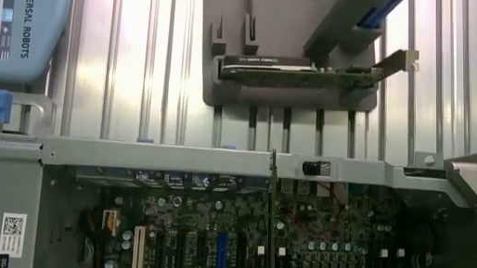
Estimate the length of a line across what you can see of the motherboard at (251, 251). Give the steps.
True span ~ 30.8 cm
Edges: (103, 255), (393, 248)
Apparent span = sqrt((393 - 103)**2 + (255 - 248)**2) = 290 px
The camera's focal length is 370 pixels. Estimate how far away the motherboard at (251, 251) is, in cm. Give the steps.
Distance = focal length * true span / apparent span = 370 * 30.8 / 290 = 39.3 cm
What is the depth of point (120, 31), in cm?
39.8
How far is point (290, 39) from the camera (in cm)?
42.8
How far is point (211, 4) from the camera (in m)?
0.414
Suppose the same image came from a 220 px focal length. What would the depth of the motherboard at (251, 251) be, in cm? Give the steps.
Distance = focal length * true span / apparent span = 220 * 30.8 / 290 = 23.4 cm
